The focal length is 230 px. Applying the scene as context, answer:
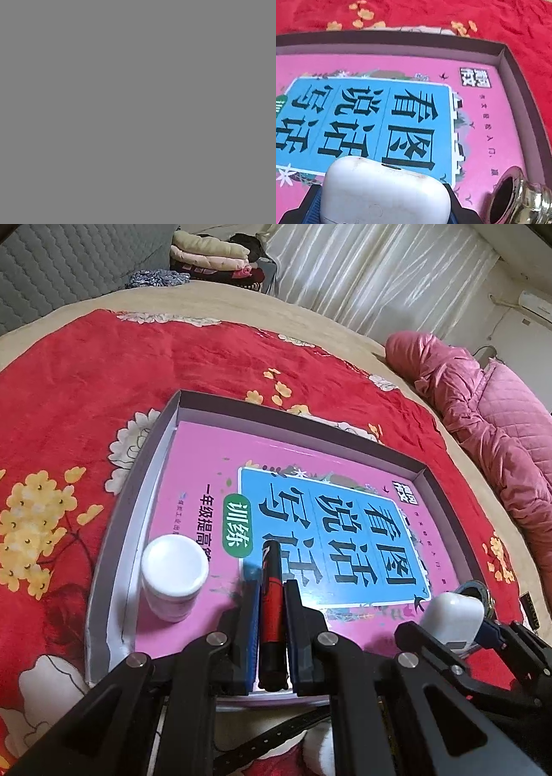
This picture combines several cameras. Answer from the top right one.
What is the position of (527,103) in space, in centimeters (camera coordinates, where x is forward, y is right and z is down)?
(18.3, 10.0, -0.9)

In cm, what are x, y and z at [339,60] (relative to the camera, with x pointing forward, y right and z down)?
(25.7, -8.6, -6.3)

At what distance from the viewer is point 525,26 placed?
349 millimetres

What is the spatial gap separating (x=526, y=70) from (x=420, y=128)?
0.566ft

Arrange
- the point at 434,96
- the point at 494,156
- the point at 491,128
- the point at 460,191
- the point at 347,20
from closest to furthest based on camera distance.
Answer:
the point at 460,191, the point at 494,156, the point at 491,128, the point at 434,96, the point at 347,20

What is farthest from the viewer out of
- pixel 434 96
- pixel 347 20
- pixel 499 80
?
pixel 347 20

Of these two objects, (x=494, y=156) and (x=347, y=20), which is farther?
(x=347, y=20)

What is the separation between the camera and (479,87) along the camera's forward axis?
23.1cm

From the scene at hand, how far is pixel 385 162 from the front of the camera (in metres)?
0.163

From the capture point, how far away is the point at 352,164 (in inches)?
3.68

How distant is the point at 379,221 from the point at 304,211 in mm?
33

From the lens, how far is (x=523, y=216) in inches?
3.96

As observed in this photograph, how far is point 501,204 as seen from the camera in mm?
121

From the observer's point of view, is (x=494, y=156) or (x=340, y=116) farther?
(x=340, y=116)

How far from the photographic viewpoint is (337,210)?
89mm

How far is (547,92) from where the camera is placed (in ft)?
0.785

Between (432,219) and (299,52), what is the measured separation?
269 mm

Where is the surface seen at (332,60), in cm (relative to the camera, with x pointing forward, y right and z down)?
(25.7, -9.5, -6.2)

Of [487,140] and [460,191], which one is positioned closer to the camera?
[460,191]

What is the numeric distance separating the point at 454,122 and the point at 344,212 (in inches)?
5.06

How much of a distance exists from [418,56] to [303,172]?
17.9 cm

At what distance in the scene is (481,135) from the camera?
186 mm

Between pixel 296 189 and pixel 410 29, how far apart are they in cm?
23.8
